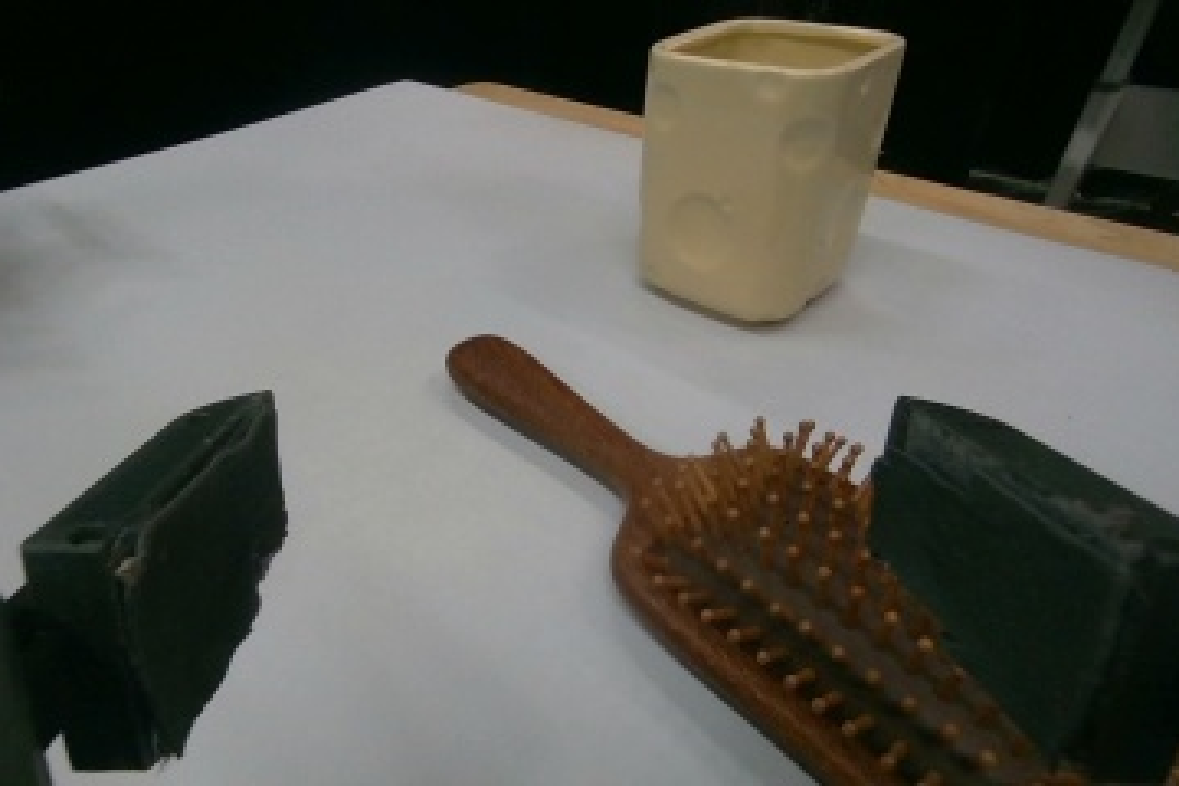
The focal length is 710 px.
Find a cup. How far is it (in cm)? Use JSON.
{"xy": [771, 90], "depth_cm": 25.3}
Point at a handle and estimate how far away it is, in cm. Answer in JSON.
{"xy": [512, 384], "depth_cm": 27.0}
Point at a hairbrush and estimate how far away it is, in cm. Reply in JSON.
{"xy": [751, 581], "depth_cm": 18.1}
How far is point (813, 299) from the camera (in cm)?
32.2
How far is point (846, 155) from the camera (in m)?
0.278
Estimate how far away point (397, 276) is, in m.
0.374
